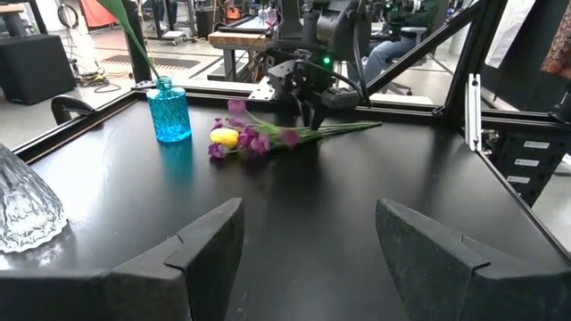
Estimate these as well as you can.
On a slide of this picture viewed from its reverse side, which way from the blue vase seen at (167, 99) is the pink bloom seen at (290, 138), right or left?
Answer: Left.
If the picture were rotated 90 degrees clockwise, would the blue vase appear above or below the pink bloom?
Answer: Above.
